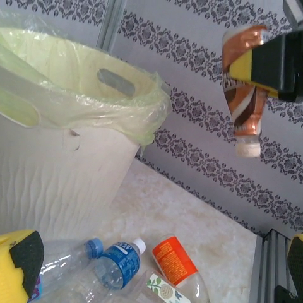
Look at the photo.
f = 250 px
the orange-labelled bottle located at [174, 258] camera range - 43.2 cm.
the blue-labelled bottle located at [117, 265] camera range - 38.3 cm.
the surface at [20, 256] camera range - 8.2 cm.
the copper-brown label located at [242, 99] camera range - 30.8 cm.
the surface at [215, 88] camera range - 69.0 cm.
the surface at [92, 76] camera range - 50.0 cm.
